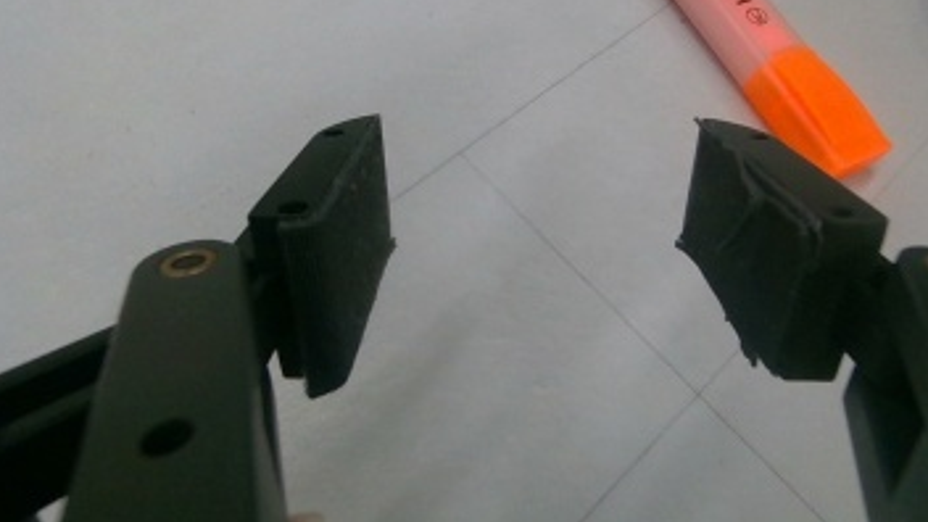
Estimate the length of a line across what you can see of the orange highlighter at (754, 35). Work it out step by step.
Actual span ≈ 2.3 cm
Opposite edges: (722, 64), (779, 14)
Span in the image = √((779 − 722)² + (64 − 14)²) = 76 px
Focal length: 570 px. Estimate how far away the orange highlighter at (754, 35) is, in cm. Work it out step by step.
Depth = focal length × actual span / span in the image = 570 × 2.3 / 76 = 17.2 cm
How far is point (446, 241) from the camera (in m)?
0.157
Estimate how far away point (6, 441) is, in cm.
6.2
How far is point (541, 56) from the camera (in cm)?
18.7
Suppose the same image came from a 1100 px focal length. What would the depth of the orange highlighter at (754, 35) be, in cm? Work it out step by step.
Depth = focal length × actual span / span in the image = 1100 × 2.3 / 76 = 33.3 cm
